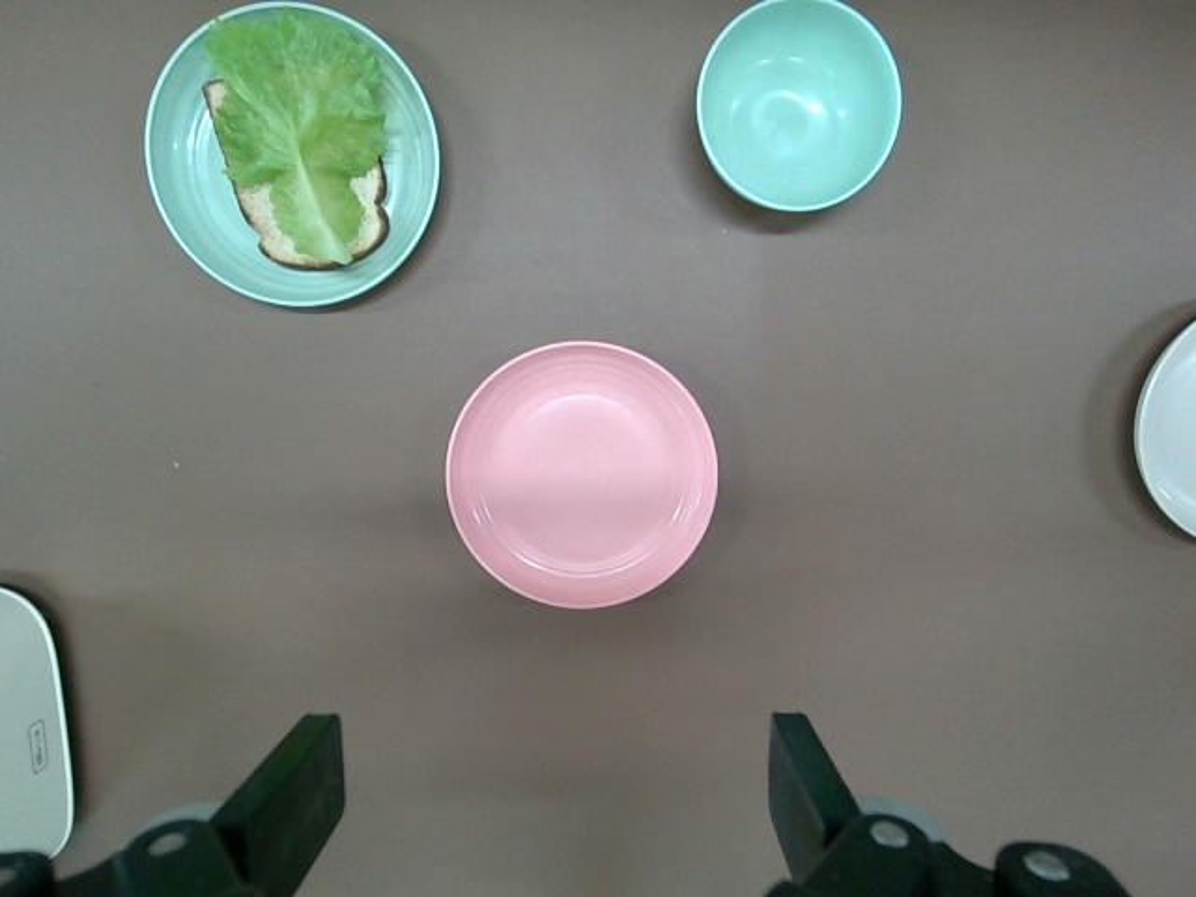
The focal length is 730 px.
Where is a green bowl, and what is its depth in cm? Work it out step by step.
Location: (798, 85)
Edges: (697, 105), (901, 105)
Apparent span = 901 − 697 = 204 px
Actual span ≈ 13.6 cm
Depth = focal length × actual span / apparent span = 730 × 13.6 / 204 = 48.7 cm
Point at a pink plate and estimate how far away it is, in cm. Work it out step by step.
Location: (583, 466)
Edges: (447, 475), (716, 475)
Apparent span = 716 − 447 = 269 px
Actual span ≈ 19.7 cm
Depth = focal length × actual span / apparent span = 730 × 19.7 / 269 = 53.5 cm
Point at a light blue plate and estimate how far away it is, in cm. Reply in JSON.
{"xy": [184, 163], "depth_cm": 51.0}
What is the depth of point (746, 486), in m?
0.560
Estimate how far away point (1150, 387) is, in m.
0.531
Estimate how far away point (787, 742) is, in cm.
13.6
